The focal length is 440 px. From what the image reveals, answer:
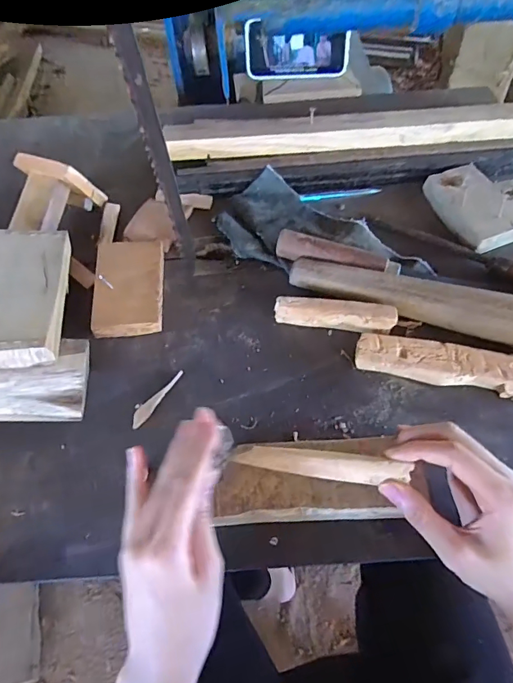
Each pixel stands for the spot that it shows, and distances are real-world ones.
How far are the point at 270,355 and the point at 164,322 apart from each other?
0.12m

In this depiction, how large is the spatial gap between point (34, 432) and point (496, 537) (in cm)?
37.1

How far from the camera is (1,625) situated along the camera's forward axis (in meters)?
0.91

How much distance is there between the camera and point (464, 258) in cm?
47.2

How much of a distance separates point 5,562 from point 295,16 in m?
0.46

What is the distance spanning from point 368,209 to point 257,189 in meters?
0.14

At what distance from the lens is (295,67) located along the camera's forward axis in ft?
2.24

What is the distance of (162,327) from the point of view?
0.45 metres

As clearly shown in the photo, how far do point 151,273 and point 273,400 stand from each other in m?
0.19

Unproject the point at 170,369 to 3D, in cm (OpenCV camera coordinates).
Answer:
(-8.3, 2.7, 42.4)

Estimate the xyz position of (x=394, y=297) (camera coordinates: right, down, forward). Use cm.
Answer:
(13.5, -4.3, 42.7)

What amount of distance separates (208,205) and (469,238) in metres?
0.31

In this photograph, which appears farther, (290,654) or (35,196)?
(290,654)

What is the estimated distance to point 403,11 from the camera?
0.31 meters

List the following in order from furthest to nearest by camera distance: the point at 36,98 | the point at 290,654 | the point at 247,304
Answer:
the point at 36,98 > the point at 290,654 > the point at 247,304

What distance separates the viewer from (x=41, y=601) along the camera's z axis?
0.95m

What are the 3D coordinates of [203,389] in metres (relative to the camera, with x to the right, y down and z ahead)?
(-0.049, 0.045, 0.409)

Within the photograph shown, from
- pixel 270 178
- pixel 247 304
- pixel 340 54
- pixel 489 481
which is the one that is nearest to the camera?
pixel 489 481

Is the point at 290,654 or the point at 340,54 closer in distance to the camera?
the point at 340,54

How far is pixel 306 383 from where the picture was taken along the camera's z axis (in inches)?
16.15

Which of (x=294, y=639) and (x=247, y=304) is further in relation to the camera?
(x=294, y=639)

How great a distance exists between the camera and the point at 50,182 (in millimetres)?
490

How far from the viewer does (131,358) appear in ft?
1.41
